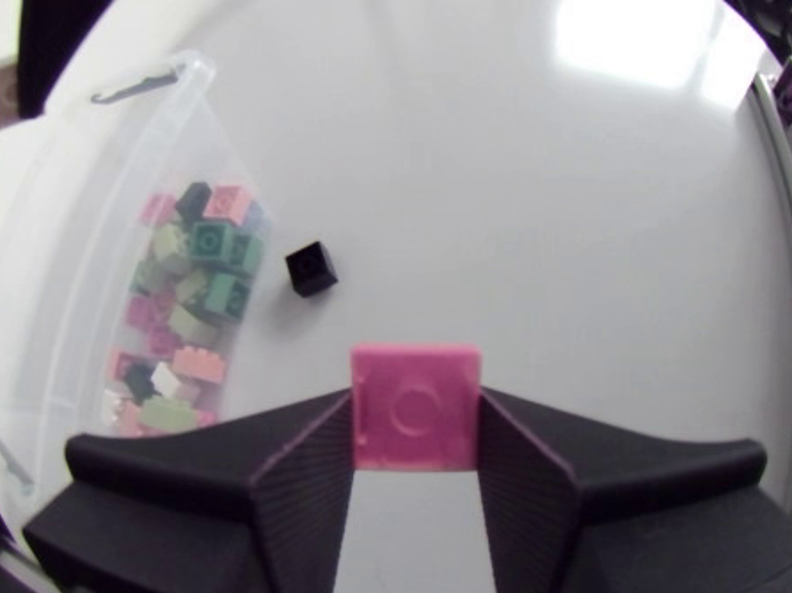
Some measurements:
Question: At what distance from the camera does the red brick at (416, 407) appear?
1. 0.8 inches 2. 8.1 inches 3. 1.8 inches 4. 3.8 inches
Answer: 4

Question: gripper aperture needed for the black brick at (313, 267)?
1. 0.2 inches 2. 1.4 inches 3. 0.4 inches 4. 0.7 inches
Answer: 2

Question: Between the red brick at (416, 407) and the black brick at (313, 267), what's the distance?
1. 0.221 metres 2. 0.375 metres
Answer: 1

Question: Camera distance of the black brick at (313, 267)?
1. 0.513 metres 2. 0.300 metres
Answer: 2

